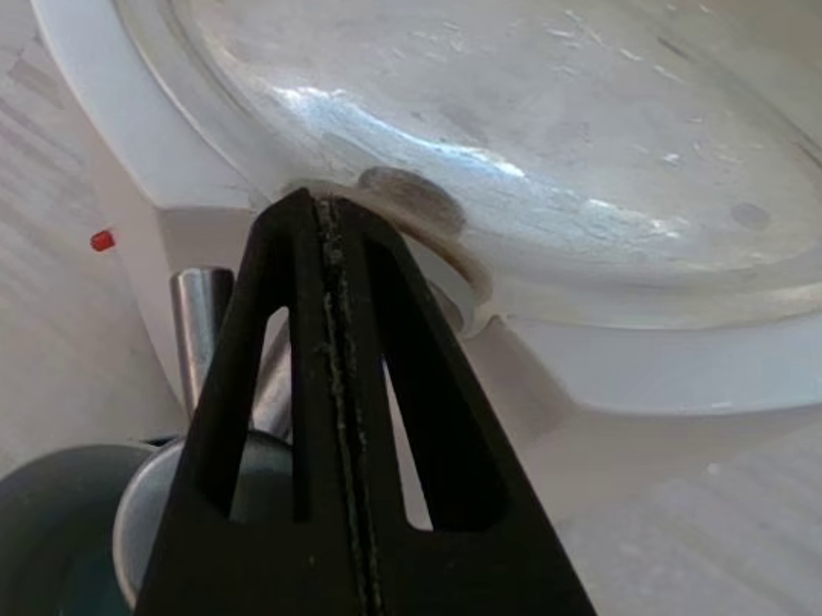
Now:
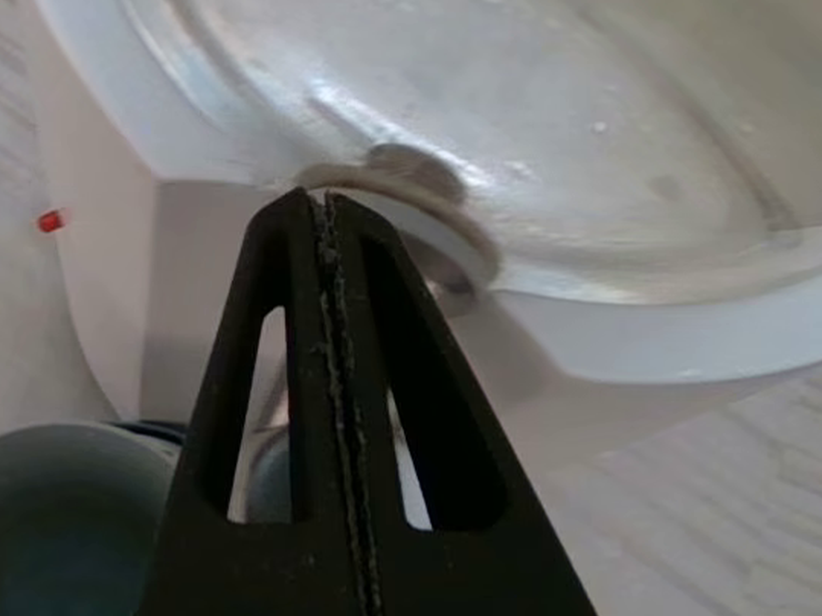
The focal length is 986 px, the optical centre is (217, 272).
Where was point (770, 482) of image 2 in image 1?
out of view
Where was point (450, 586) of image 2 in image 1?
on the gripper
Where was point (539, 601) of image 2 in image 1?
on the gripper
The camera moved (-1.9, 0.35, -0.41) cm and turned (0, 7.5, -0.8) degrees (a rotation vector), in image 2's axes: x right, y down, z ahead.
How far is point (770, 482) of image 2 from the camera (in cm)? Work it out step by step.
Match in image 1: out of view, so can't triangulate
Depth ≈ 35.5 cm
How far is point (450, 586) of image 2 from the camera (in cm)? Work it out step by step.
Match in image 1: it moves with the camera, so can't triangulate
Depth ≈ 7.7 cm
